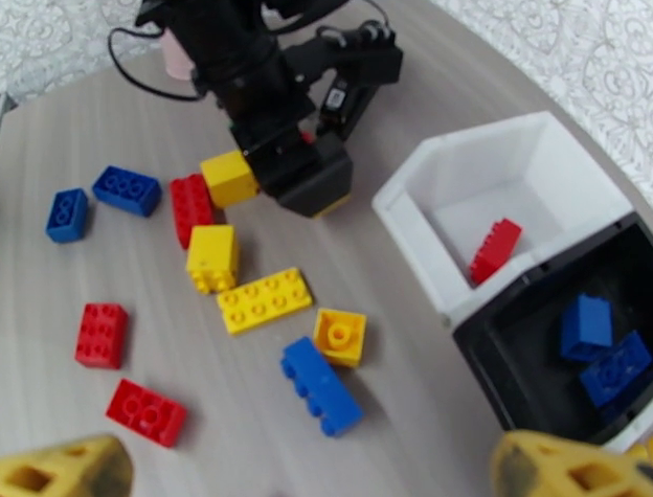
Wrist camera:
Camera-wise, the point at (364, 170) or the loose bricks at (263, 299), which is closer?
The loose bricks at (263, 299) sits closer.
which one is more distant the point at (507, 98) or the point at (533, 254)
The point at (507, 98), I'd say.
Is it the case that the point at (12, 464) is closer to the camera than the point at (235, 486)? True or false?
True.
